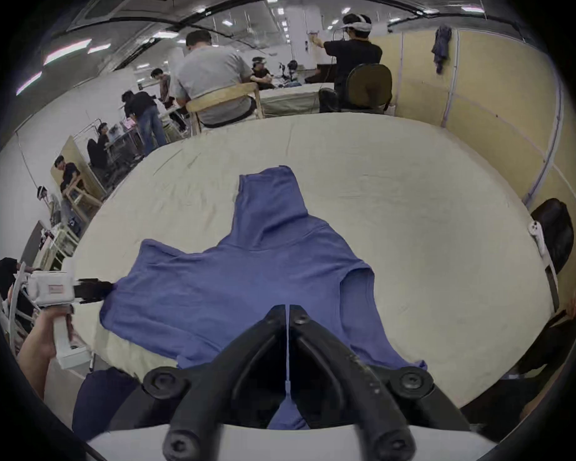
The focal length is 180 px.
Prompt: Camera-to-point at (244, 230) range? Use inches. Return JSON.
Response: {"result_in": 13.4}

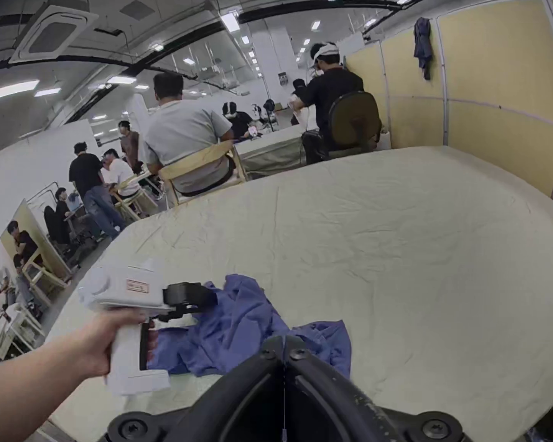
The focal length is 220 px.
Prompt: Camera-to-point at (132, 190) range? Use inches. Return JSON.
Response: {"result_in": 130.9}

